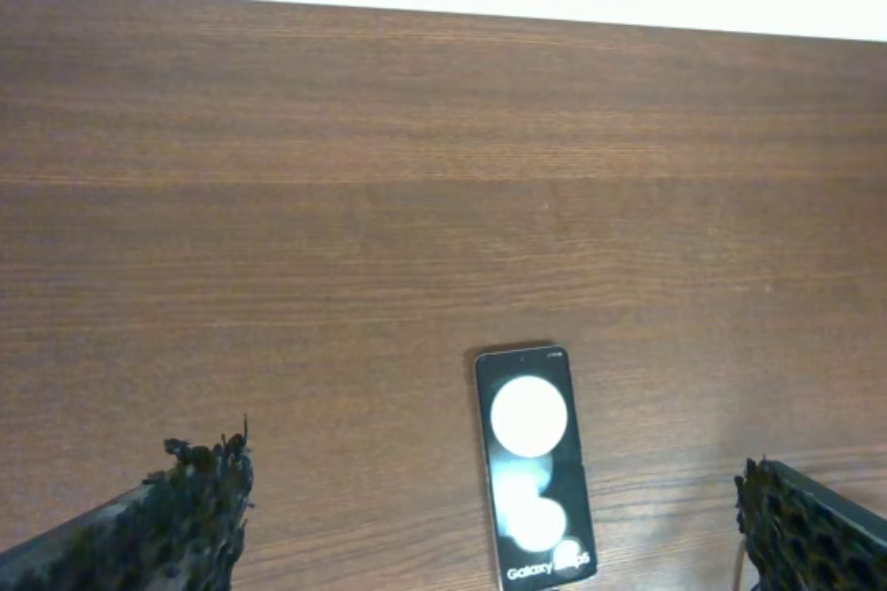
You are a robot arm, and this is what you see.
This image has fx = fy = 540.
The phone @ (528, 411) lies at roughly 38.5 cm from the camera.
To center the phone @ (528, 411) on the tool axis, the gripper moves 1.7 cm right and 17.1 cm down.
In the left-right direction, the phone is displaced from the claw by 1.7 cm right.
